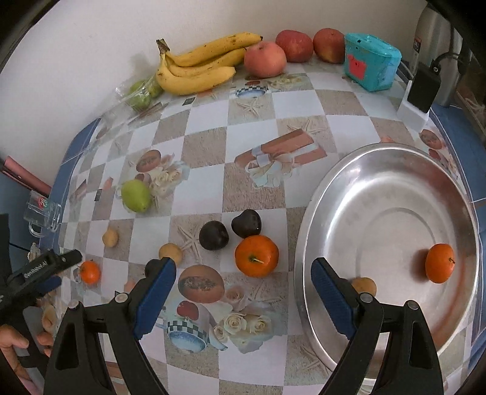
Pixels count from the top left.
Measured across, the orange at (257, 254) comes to four centimetres.
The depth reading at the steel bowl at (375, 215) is fifteen centimetres.
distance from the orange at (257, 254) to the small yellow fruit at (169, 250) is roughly nine centimetres
